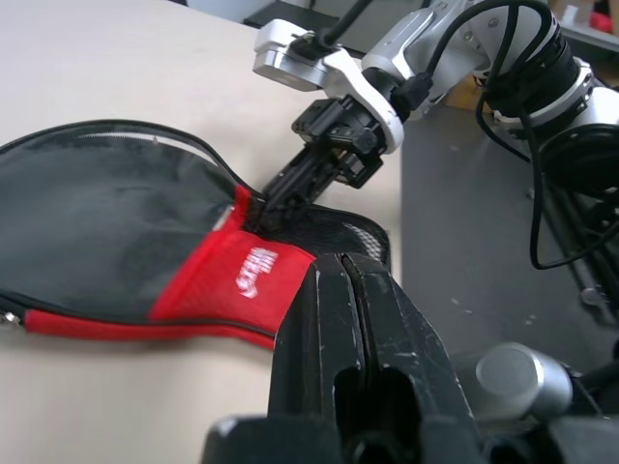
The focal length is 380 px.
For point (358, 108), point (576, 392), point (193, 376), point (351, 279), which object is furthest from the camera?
point (576, 392)

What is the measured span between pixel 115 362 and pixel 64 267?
65 millimetres

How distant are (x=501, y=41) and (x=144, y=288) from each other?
0.921ft

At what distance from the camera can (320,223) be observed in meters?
0.275

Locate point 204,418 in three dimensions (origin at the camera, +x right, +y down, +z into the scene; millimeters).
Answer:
(-49, 87, 178)

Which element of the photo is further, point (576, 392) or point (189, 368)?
point (576, 392)

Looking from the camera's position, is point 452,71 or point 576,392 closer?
point 452,71

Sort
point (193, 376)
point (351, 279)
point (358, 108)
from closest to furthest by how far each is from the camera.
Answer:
1. point (351, 279)
2. point (193, 376)
3. point (358, 108)

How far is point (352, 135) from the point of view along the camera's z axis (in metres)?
0.240

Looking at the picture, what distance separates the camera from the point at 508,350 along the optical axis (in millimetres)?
388

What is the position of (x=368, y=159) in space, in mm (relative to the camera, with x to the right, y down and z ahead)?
(41, -52, 259)

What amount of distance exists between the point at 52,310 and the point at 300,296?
0.167 m

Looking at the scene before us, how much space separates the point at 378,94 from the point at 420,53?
53 mm

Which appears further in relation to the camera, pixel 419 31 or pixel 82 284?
pixel 419 31

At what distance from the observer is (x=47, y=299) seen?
0.632ft

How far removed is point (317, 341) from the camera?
0.204 feet

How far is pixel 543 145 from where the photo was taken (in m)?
0.302

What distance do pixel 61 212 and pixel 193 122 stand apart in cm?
16.8

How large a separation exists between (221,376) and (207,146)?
0.599 ft

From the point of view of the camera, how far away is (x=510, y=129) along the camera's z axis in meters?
0.304

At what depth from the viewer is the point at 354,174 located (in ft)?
0.866

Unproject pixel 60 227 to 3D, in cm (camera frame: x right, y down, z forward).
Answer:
(-14.8, -0.4, 22.5)

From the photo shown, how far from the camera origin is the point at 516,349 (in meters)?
0.385
